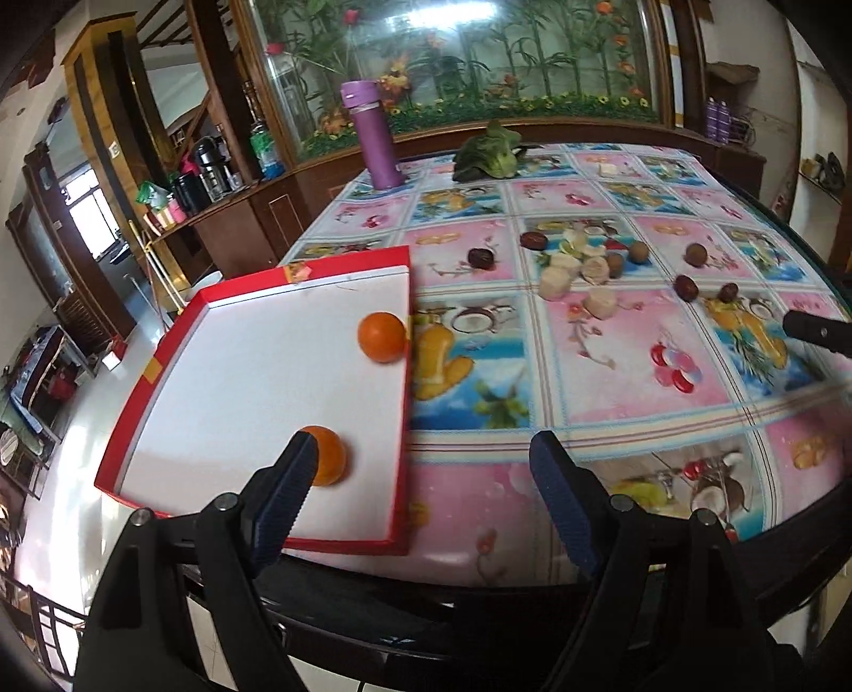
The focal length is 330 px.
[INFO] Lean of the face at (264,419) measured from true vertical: 86 degrees
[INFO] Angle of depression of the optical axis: 43 degrees
